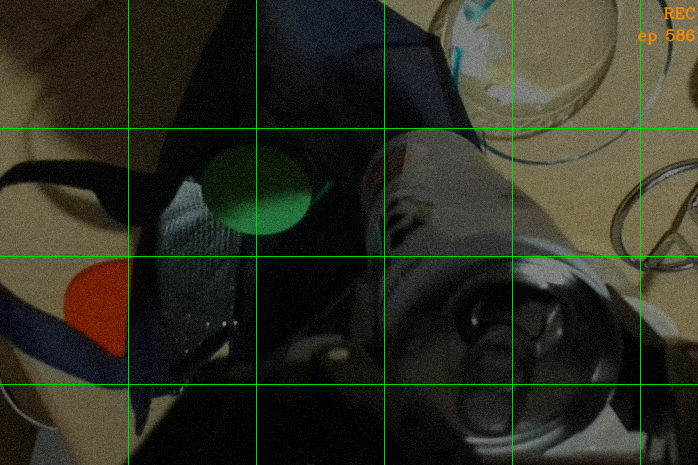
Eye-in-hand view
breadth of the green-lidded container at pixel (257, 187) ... 62 millimetres.
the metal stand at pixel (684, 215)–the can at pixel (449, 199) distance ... 526 millimetres.
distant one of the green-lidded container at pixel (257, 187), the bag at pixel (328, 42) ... The bag.
